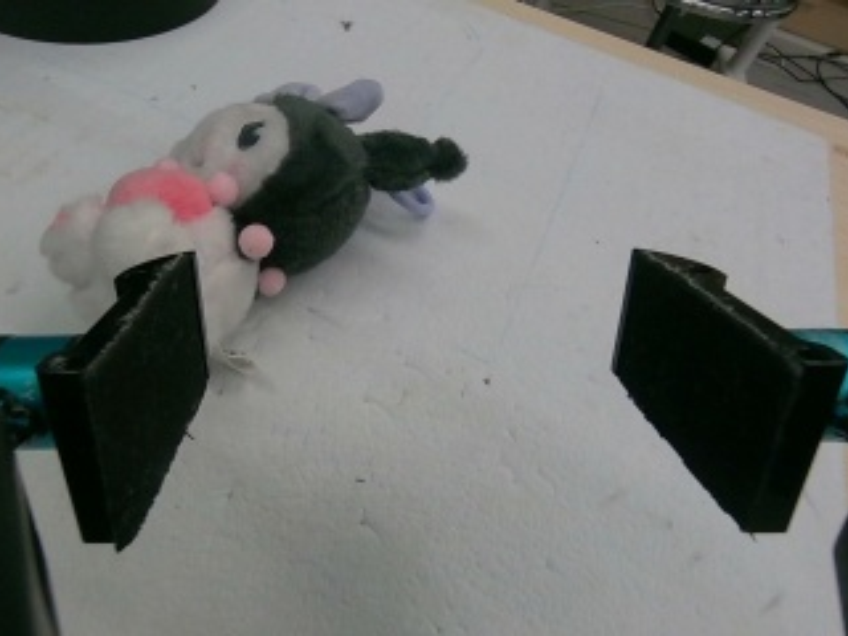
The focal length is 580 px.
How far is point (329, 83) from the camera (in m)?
0.29
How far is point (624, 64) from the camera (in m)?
0.34
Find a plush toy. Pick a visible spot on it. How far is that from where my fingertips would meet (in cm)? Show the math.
Where the fingertips would meet: at (410, 351), depth ≈ 11.2 cm
Plush toy: at (308, 165), depth ≈ 17.0 cm
Forward = object depth - fingertip depth = 17.0 - 11.2 = 5.8 cm
Right of the fingertips ≈ -2.5 cm
Down from the fingertips ≈ -5.1 cm
Straight-line distance = sqrt(forward^2 + right^2 + down^2) = sqrt(5.8^2 + (-2.5)^2 + (-5.1)^2) = 8.1 cm
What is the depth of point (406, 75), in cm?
30.0
